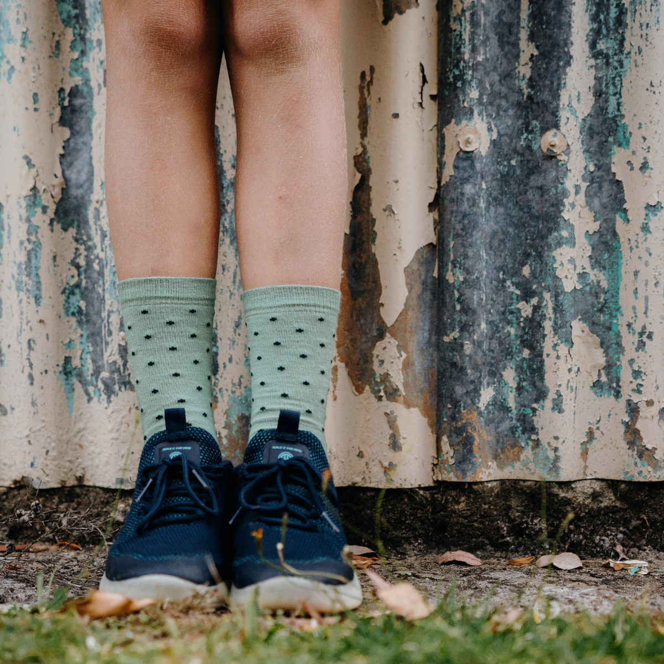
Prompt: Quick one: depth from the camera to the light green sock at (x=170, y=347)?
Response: Around 25.3 in

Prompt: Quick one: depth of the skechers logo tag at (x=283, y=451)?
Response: Around 23.8 in

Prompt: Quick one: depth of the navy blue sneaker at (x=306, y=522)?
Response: Around 22.8 in

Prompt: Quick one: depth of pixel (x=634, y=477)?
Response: Around 29.9 in

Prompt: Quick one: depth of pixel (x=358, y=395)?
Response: Around 31.2 in

